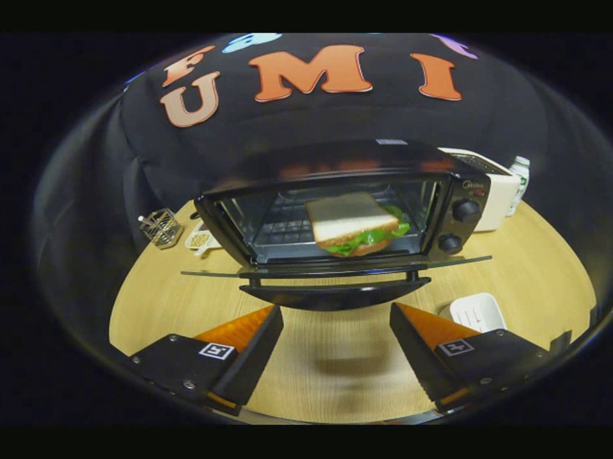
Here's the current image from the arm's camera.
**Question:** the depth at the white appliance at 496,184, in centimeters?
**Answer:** 23.7

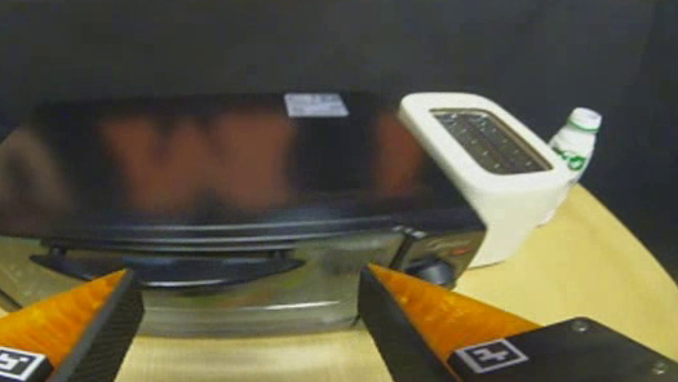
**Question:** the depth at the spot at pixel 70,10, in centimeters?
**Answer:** 53.2

